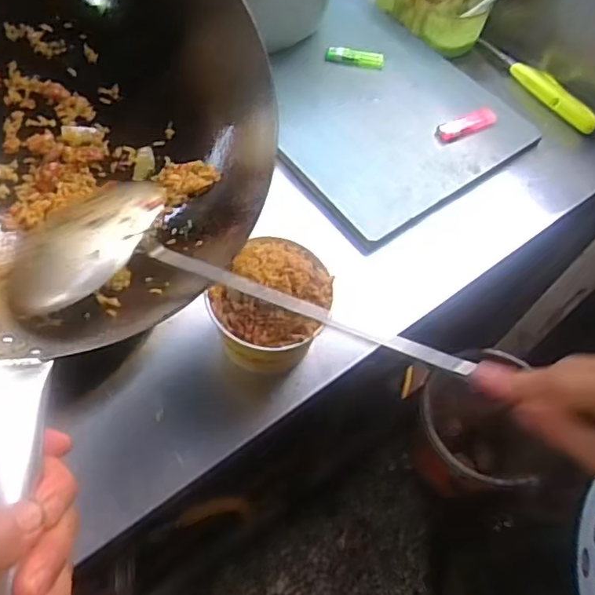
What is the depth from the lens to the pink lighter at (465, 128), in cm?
75.4
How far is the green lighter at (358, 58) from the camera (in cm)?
81.2
